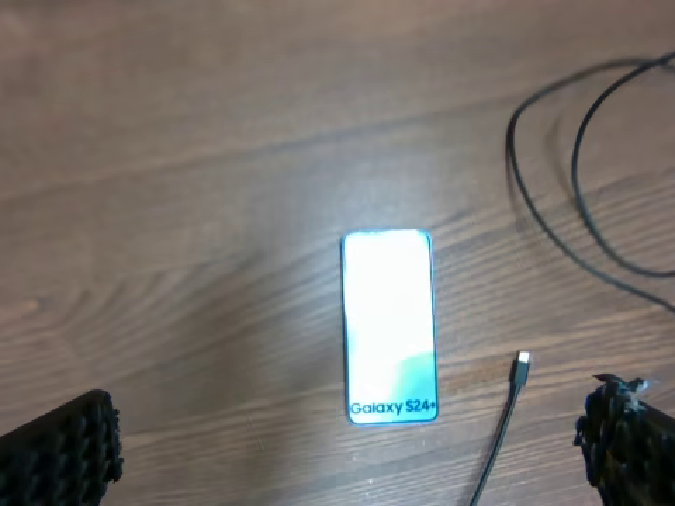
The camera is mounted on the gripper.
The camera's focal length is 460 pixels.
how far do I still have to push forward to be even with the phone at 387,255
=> 275 millimeters.
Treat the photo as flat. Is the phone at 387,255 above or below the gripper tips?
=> Above.
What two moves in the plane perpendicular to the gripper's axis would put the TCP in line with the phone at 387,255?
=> Right by 42 millimeters / down by 99 millimeters.
